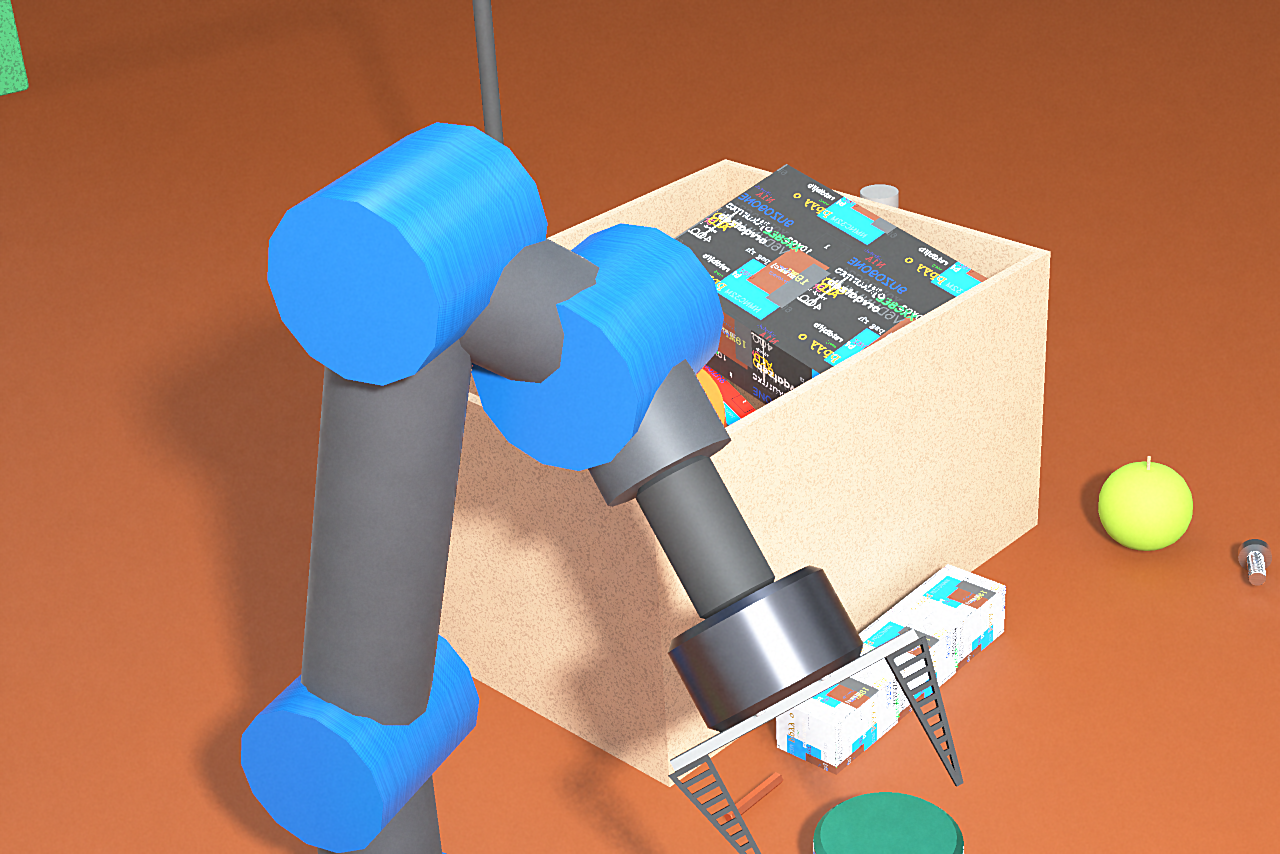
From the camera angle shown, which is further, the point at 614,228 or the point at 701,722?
the point at 701,722

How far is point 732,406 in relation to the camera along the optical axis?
141.0 centimetres

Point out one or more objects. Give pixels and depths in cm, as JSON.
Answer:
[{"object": "bolt", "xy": [1255, 559], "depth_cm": 140.0}, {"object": "box", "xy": [874, 694], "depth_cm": 125.0}]

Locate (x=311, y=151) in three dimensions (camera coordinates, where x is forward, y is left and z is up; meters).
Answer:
(2.271, 0.372, 0.312)

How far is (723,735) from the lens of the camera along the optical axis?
0.920 m

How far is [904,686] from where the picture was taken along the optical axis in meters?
0.925

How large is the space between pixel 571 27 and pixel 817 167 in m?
0.613

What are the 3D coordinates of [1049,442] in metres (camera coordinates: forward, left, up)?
(1.594, -0.326, -0.012)

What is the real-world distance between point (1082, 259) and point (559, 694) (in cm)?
83.9

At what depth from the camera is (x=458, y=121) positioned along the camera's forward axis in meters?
2.333

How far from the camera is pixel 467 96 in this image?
7.905 ft

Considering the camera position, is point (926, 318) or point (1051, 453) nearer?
point (926, 318)

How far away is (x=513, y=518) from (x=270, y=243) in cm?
42.2

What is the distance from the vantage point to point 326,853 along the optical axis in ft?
3.466

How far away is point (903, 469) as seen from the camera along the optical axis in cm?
132.8

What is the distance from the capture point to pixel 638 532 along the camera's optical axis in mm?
1163

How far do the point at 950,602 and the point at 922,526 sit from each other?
0.061 m

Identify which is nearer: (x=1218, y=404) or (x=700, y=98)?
(x=1218, y=404)
